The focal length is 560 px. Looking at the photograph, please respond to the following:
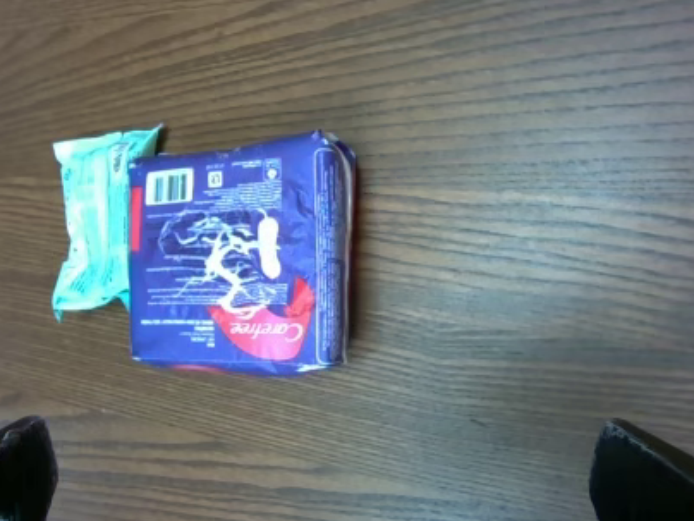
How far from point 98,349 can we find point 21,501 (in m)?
0.33

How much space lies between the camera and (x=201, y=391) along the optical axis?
0.36 meters

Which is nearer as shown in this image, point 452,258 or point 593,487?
point 593,487

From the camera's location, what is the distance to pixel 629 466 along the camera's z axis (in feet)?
0.28

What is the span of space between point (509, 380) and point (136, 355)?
8.12 inches

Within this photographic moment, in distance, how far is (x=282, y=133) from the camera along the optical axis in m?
0.35

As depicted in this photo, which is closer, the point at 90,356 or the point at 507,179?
the point at 507,179

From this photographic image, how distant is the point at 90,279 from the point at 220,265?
123 mm

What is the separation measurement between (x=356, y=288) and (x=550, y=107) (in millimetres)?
144

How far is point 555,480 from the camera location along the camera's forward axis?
0.945ft

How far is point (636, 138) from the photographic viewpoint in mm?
282

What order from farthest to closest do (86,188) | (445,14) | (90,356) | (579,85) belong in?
(90,356) → (86,188) → (445,14) → (579,85)

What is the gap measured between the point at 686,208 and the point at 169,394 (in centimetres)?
31.8

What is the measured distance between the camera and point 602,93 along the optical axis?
28.8 cm

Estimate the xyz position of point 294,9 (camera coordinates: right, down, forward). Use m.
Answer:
(-0.034, -0.160, 0.349)

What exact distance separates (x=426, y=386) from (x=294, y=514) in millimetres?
114

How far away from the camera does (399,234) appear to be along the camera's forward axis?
0.32 meters

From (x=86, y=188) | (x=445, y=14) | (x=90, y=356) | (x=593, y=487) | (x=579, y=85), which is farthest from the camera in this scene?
(x=90, y=356)

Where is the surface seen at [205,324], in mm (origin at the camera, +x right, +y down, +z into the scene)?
(-76, 34, 294)

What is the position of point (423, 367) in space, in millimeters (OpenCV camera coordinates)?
(42, 59, 312)

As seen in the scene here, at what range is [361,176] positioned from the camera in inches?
12.98

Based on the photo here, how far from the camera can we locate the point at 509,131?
0.30 meters
